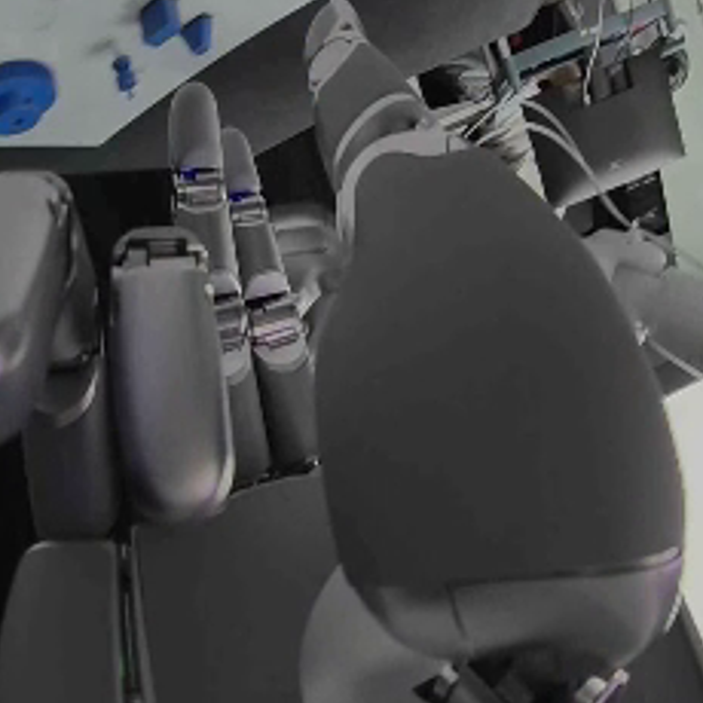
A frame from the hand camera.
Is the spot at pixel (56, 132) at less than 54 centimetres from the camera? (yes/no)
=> Yes.
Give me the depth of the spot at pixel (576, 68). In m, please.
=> About 1.241 metres.
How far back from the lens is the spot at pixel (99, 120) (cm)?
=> About 28.2 centimetres.
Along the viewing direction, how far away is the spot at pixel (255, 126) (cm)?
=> About 52.8 centimetres.
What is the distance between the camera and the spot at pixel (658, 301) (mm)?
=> About 404 millimetres.
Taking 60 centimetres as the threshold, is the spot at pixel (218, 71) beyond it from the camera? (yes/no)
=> No.
